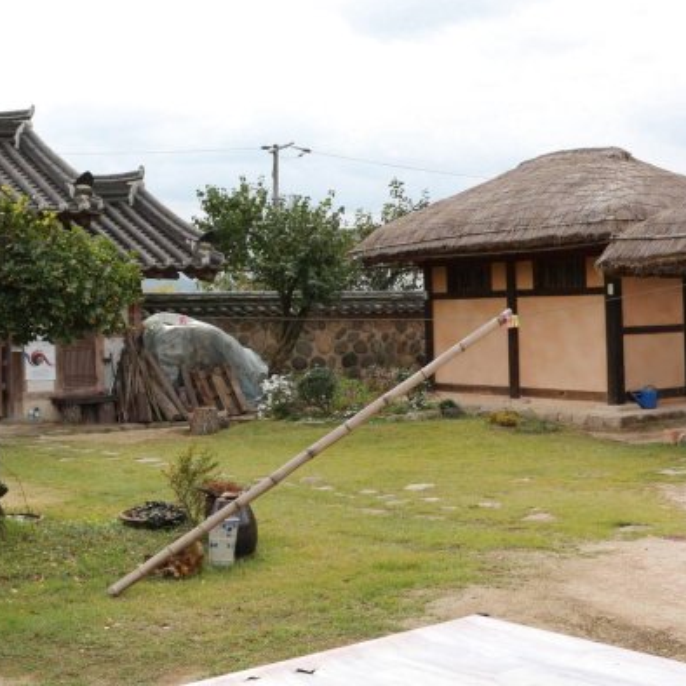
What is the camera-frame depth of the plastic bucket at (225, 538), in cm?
687.1
